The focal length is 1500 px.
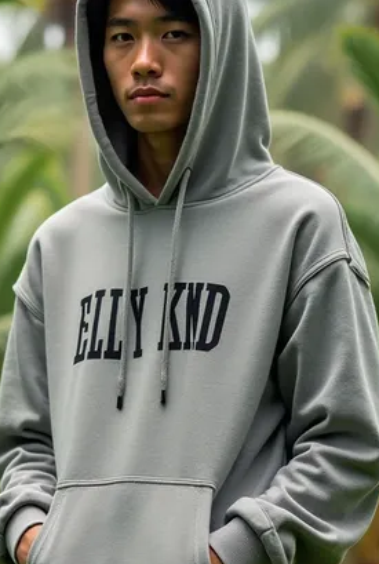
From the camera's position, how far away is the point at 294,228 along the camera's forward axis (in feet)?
8.96

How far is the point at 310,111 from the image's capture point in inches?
1238

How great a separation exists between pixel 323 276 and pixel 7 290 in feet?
36.1

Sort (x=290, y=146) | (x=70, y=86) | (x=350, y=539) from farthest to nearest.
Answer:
(x=70, y=86), (x=290, y=146), (x=350, y=539)

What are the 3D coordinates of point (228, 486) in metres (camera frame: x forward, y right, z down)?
(2.66, 0.07, 0.36)

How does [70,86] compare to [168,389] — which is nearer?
[168,389]

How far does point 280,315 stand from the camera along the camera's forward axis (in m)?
2.71

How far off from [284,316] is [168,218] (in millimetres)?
320

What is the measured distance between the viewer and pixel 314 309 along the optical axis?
2.68 m

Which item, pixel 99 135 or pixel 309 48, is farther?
pixel 309 48

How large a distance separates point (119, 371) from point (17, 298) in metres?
0.44

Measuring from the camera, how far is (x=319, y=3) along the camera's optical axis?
28233 mm

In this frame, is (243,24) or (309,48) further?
(309,48)

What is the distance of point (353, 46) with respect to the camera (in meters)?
9.70

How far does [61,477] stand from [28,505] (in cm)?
11

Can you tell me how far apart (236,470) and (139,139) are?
2.51 feet

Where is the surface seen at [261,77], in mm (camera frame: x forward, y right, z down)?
(3036, 145, -412)

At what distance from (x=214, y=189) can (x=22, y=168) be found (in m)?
10.3

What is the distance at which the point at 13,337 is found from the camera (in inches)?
121

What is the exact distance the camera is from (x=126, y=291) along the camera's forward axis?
2798 millimetres

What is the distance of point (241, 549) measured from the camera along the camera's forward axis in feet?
8.26

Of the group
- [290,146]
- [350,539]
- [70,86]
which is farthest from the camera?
[70,86]

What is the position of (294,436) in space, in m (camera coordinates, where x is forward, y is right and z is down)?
(2.71, 0.19, 0.28)
